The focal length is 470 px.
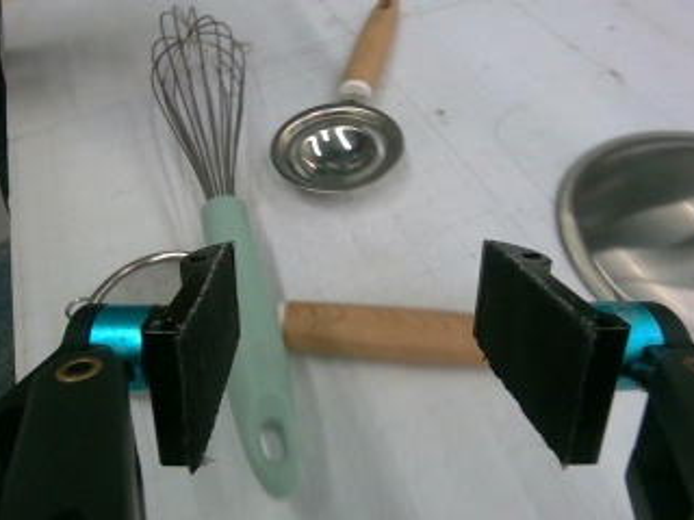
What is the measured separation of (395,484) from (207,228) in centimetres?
14.0

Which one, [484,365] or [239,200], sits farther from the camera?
[239,200]

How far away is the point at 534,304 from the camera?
8.1 cm

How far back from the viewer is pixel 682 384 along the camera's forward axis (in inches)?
2.53

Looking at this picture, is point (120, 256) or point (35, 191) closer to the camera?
point (120, 256)

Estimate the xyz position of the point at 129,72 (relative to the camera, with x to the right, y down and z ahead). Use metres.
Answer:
(-0.159, -0.137, 0.329)

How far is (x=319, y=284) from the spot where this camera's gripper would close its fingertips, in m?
0.115

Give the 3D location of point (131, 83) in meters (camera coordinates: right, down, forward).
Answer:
(-0.153, -0.126, 0.321)

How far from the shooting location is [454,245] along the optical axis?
0.240 meters

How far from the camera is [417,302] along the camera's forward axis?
0.726 feet

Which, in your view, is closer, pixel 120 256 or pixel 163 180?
pixel 120 256

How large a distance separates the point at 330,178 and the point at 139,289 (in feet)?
0.369

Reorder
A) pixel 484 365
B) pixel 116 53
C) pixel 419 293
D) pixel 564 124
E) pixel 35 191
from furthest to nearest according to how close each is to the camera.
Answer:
pixel 116 53 → pixel 564 124 → pixel 35 191 → pixel 419 293 → pixel 484 365

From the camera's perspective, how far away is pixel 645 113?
29.5cm

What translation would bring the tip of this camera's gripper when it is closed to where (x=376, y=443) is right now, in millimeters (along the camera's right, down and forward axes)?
(11, 63, 73)

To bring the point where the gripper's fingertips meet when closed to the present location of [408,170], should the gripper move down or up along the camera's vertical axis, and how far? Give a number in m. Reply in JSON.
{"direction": "up", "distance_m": 0.059}

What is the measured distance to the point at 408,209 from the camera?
0.253 meters

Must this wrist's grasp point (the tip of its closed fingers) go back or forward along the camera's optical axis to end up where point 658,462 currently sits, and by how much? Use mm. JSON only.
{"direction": "back", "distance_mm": 44}

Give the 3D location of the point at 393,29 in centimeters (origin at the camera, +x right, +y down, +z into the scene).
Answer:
(3.2, -16.3, 33.5)

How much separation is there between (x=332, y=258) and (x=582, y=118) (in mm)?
180

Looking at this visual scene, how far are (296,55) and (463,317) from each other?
9.22 inches

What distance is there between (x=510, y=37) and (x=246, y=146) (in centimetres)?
20.7

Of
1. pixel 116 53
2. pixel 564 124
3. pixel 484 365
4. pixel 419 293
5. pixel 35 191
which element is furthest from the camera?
pixel 116 53

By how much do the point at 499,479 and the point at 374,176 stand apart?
148 mm

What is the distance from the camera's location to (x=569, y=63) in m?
0.324

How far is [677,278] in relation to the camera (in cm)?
22.2

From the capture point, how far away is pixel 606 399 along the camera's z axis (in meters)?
0.073
